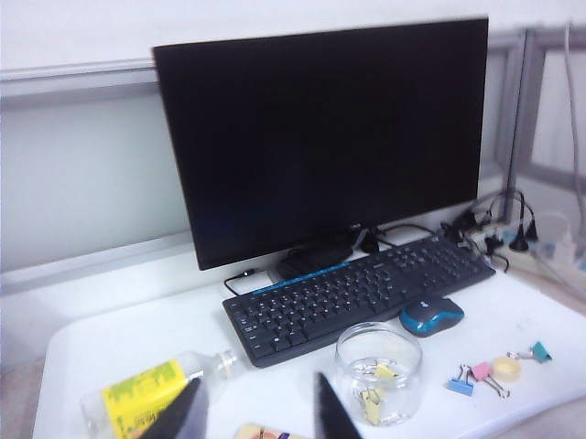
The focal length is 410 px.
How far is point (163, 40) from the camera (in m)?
0.61
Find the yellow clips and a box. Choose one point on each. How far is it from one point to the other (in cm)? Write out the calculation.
Yellow clips: at (374, 400), depth: about 48.2 cm
Box: at (345, 355), depth: about 52.4 cm
Offset across the image: about 4.7 cm
Depth offset = 52.4 - 48.2 = 4.2 cm
Straight-line distance = sqrt(offset across the image^2 + depth offset^2) = sqrt(4.7^2 + 4.2^2) = 6.3 cm
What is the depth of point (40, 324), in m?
0.67
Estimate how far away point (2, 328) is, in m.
0.65
